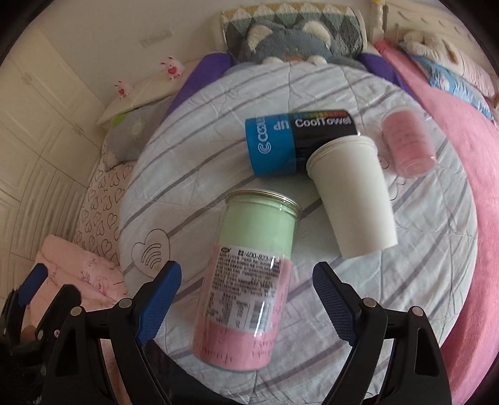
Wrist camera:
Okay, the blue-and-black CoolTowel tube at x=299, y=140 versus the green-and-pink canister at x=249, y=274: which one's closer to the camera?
green-and-pink canister
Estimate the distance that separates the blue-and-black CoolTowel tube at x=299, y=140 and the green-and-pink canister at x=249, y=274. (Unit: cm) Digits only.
12.0
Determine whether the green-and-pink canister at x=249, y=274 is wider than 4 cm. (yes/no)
Yes.
